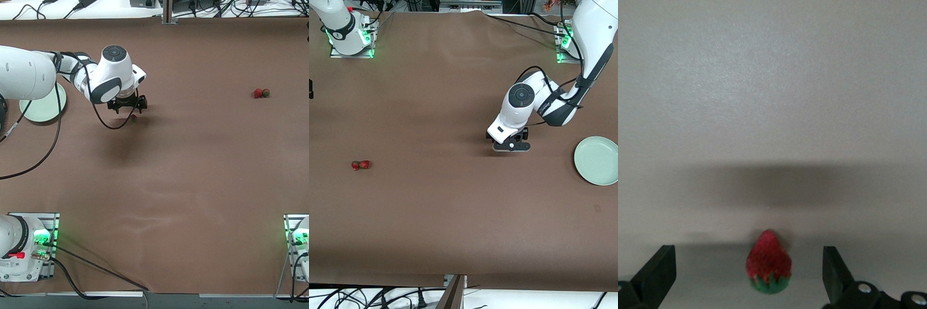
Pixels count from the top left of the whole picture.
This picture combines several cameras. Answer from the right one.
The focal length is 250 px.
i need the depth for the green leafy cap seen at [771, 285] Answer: I'd estimate 15.7 centimeters.
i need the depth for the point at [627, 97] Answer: I'd estimate 16.7 centimeters.
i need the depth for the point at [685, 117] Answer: I'd estimate 16.9 centimeters.
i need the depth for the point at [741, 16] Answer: I'd estimate 16.4 centimeters.
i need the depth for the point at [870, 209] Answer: I'd estimate 18.1 centimeters.
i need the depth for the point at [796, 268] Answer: I'd estimate 18.4 centimeters.
